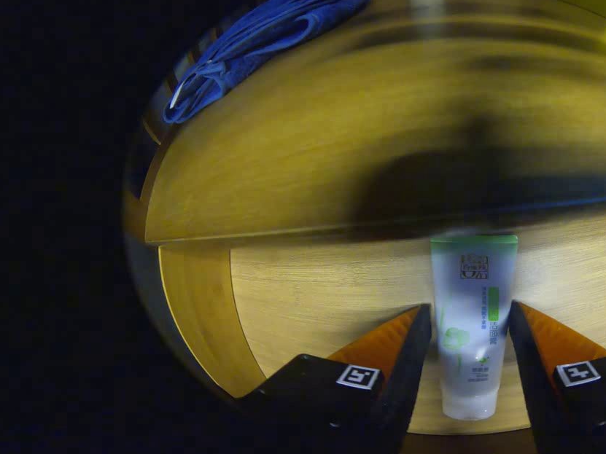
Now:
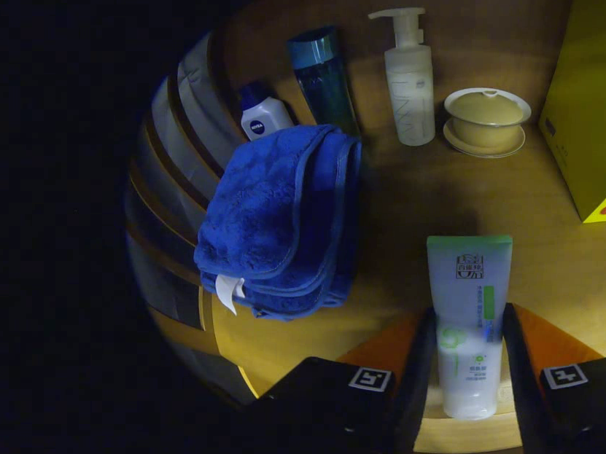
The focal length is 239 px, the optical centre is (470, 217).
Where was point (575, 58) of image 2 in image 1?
out of view
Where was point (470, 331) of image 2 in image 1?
moved
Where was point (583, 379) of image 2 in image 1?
on the gripper
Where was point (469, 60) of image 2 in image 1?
out of view
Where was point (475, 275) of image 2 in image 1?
moved
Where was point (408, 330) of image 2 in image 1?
on the gripper
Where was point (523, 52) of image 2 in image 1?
out of view
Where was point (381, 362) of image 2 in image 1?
on the gripper
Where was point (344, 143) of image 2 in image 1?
moved
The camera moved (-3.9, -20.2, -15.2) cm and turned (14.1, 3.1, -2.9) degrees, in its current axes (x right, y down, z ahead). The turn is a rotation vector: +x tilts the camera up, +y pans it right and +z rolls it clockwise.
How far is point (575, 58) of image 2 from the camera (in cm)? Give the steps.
Same point in image 1: out of view, so can't triangulate
Depth ≈ 15.7 cm
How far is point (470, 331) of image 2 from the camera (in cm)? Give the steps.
Same point in image 1: it moved, so can't triangulate
Depth ≈ 11.9 cm
